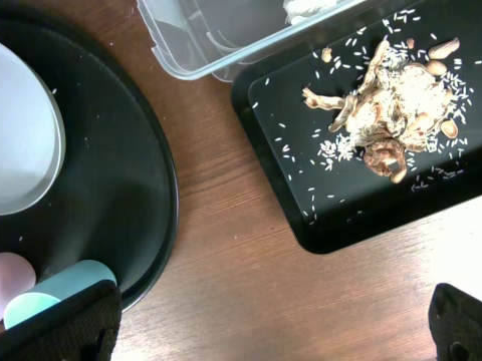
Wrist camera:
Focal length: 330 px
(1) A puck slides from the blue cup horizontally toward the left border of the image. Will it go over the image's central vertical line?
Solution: no
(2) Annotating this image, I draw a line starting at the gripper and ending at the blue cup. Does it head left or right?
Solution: left
